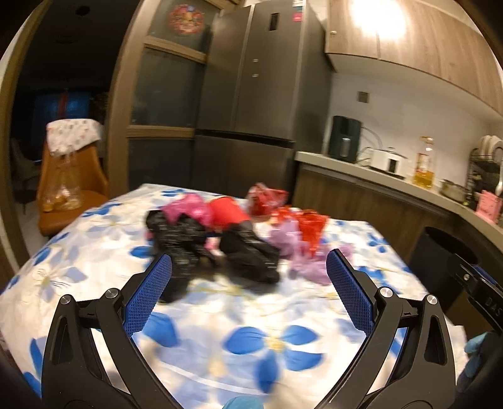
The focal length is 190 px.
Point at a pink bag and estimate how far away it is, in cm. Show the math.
Pixel: (189, 210)
Endpoints: (165, 205), (212, 212)
Apparent span = sqrt((212 - 165)^2 + (212 - 205)^2) = 48 px
Actual span: about 7.6 cm
Distance = focal length * actual span / apparent span = 190 * 7.6 / 48 = 30.1 cm
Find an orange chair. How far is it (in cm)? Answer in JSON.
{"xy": [94, 169], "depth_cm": 85.2}
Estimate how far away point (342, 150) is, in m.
1.08
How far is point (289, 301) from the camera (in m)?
0.21
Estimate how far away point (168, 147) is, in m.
1.18
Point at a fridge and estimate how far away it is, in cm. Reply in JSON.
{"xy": [251, 109], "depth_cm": 95.4}
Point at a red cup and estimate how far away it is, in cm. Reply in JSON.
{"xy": [225, 210], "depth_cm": 33.2}
